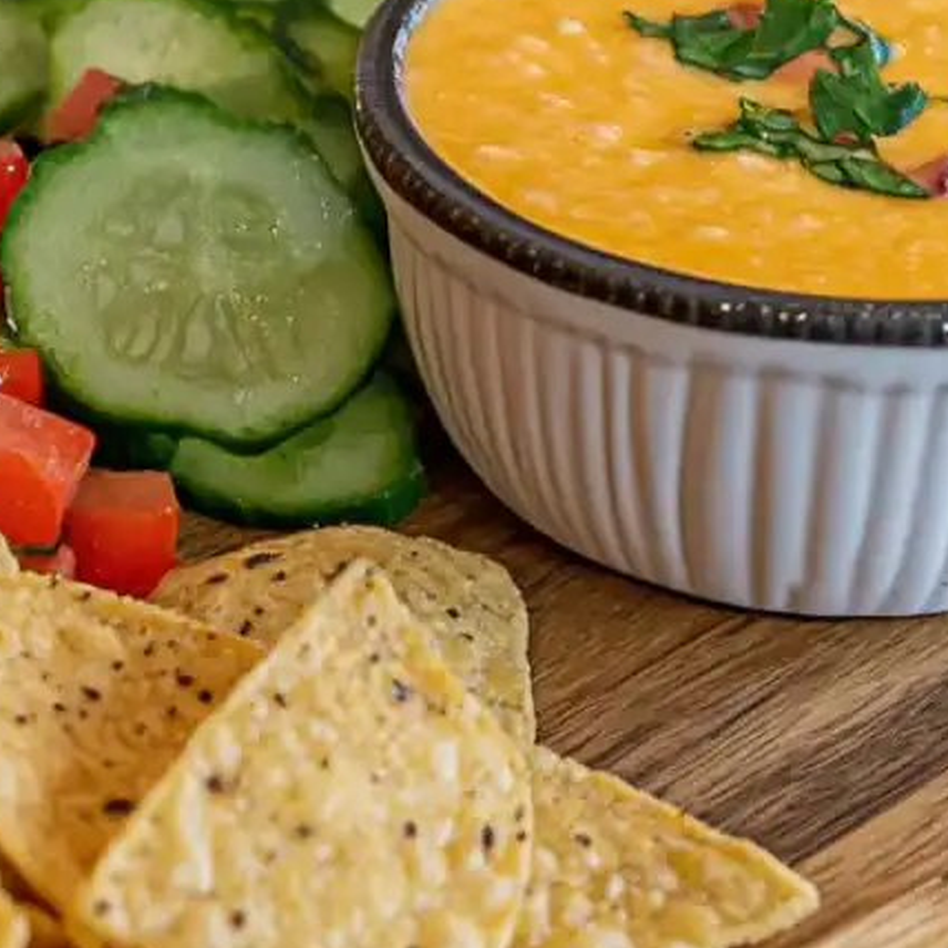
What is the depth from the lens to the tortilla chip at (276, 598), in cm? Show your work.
Edges: (162, 580), (537, 721)
True size across the line of sight ≈ 4.1 cm
Apparent size = sqrt((537 - 162)^2 + (721 - 580)^2) = 401 px
Focal length ≈ 5660 px
Depth = focal length * true size / apparent size = 5660 * 4.1 / 401 = 57.9 cm
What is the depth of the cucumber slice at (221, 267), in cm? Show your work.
Edges: (0, 265), (386, 265)
True size across the line of sight ≈ 4.2 cm
Apparent size = 386 - 0 = 386 px
Depth = focal length * true size / apparent size = 5660 * 4.2 / 386 = 61.6 cm
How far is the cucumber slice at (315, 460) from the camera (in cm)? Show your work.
Edges: (181, 494), (415, 415)
True size across the line of sight ≈ 2.6 cm
Apparent size = sqrt((415 - 181)^2 + (494 - 415)^2) = 247 px
Depth = focal length * true size / apparent size = 5660 * 2.6 / 247 = 59.6 cm
